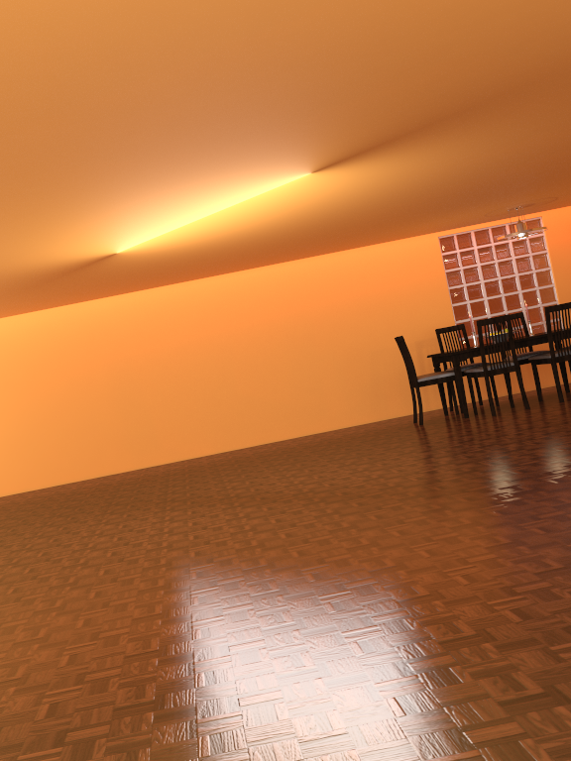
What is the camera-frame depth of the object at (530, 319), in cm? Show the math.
Edges: (531, 307), (531, 334)
True span across the line of sight ≈ 24.2 cm
Span in the image = 334 - 307 = 27 px
Focal length ≈ 880 px
Distance from the camera = focal length * true span / span in the image = 880 * 24.2 / 27 = 788.7 cm
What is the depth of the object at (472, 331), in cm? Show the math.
Edges: (470, 320), (474, 346)
True span across the line of sight ≈ 23.9 cm
Span in the image = sqrt((474 - 470)^2 + (346 - 320)^2) = 26 px
Distance from the camera = focal length * true span / span in the image = 880 * 23.9 / 26 = 808.9 cm
